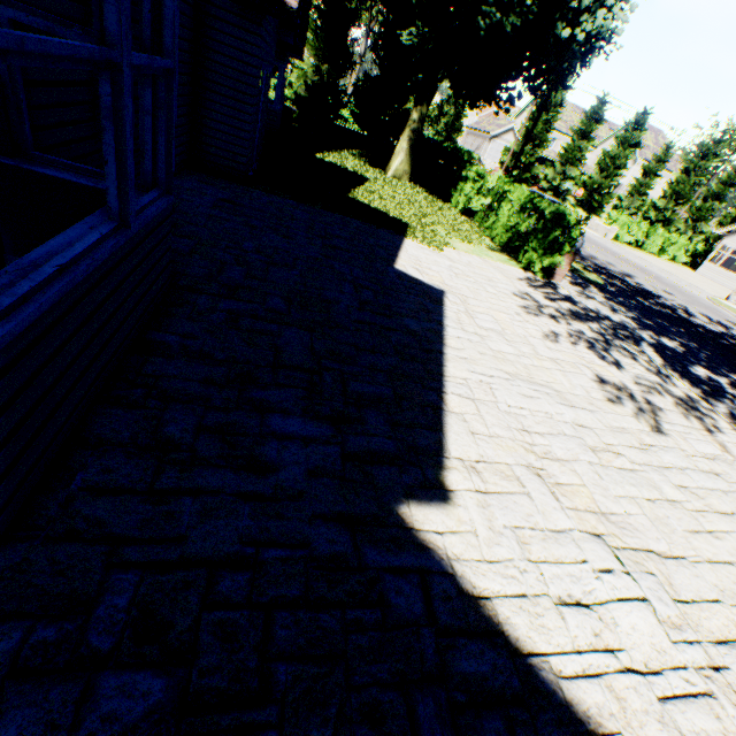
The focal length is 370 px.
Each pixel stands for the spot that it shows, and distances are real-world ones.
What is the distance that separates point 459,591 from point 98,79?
6015 millimetres

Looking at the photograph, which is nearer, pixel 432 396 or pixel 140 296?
pixel 140 296

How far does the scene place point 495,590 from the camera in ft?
8.09

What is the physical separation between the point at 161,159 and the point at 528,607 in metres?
4.57

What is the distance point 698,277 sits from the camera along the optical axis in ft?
90.5

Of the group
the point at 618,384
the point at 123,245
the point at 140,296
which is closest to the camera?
the point at 123,245

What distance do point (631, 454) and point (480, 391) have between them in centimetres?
195

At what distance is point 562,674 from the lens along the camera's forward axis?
2.18m

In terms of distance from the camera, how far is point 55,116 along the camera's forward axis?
347 centimetres

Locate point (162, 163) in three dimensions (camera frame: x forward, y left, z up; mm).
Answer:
(3283, 1831, 1821)

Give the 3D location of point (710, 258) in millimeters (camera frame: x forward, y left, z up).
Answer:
(29375, -27310, 8767)

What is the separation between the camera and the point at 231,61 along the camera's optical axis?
740 cm

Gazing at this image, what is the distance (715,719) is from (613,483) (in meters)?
1.89

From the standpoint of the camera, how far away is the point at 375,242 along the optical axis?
8125mm

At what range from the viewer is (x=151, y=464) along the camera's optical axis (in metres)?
2.41

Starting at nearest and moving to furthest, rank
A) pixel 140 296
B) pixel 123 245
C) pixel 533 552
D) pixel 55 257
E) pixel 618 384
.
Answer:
1. pixel 55 257
2. pixel 123 245
3. pixel 533 552
4. pixel 140 296
5. pixel 618 384

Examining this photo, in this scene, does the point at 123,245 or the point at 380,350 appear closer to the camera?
the point at 123,245

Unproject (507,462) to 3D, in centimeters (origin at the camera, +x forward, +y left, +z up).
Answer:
(356, -135, -92)

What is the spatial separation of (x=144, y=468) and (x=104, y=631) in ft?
2.99

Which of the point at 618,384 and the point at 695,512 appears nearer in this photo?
the point at 695,512

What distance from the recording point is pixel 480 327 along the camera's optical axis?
20.0 ft

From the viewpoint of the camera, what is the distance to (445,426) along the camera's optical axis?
3.71m

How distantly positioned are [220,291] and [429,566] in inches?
145
